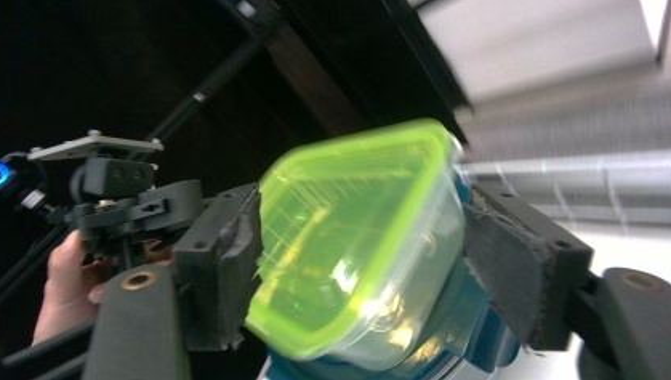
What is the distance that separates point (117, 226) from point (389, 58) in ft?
4.329

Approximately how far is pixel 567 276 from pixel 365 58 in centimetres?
149.1

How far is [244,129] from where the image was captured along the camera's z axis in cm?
135.8

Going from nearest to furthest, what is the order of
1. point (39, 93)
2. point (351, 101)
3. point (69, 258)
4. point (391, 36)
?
point (69, 258)
point (39, 93)
point (391, 36)
point (351, 101)

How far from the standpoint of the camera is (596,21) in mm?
1063

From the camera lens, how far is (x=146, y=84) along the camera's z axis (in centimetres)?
127.3

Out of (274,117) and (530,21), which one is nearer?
(530,21)

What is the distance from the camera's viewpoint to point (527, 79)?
4.201 ft

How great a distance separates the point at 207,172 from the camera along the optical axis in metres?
1.234

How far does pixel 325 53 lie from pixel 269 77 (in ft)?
0.857

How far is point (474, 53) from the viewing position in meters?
1.286

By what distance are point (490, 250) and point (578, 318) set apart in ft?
0.082

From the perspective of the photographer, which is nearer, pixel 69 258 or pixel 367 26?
pixel 69 258

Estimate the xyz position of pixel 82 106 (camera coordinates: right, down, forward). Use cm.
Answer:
(-83.7, -27.6, 113.8)

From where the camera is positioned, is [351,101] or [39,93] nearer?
[39,93]

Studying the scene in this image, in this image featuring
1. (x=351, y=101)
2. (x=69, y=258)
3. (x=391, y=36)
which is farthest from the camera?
(x=351, y=101)

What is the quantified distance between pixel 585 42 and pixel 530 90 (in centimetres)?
21.9

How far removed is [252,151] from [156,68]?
0.472 m

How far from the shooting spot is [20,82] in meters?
1.051

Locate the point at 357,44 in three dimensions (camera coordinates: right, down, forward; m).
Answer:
(0.091, -0.594, 1.413)

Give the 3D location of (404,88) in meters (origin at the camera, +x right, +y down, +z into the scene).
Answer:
(0.284, -0.417, 1.437)

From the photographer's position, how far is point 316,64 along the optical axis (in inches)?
61.87

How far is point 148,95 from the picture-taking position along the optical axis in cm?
126.9
